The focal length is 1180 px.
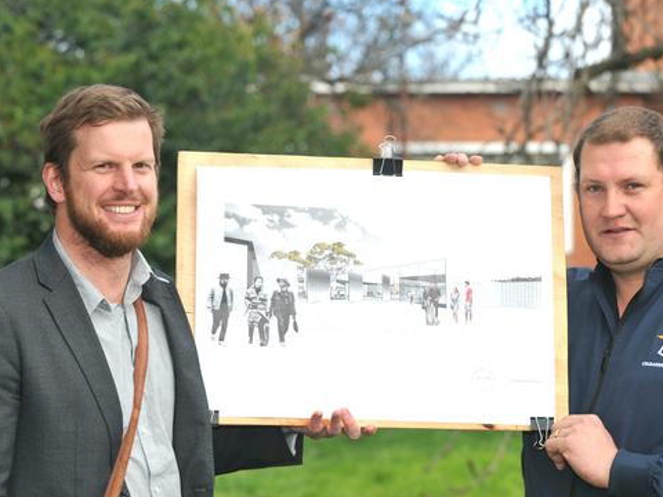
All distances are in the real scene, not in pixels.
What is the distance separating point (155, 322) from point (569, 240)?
1554cm

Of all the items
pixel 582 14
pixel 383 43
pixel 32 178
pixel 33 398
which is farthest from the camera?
pixel 383 43

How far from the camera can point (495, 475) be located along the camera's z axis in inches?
338

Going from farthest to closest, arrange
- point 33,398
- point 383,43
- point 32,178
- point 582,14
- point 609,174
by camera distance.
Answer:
point 383,43
point 32,178
point 582,14
point 609,174
point 33,398

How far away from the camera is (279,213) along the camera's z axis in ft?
11.4

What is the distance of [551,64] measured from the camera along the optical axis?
6921mm

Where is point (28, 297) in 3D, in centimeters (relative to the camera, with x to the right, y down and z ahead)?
(-73, 12, 288)

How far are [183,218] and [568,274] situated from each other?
125 cm

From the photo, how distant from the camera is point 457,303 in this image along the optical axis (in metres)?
3.52

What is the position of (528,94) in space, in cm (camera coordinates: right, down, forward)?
(114, -89, 679)

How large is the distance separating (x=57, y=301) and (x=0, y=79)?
7.39 meters

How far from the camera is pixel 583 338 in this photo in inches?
136

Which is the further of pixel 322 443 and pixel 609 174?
pixel 322 443

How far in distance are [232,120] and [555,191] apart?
24.0ft

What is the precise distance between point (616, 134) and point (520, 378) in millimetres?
765

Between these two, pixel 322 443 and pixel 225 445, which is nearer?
pixel 225 445

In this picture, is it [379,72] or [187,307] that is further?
[379,72]

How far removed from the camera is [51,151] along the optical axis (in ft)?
10.1

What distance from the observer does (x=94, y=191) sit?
3.02 meters

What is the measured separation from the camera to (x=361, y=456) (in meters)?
9.91

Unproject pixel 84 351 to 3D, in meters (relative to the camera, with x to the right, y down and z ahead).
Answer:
(-0.60, 0.25, 2.87)

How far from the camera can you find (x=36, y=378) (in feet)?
9.13

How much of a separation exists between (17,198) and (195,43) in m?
2.15
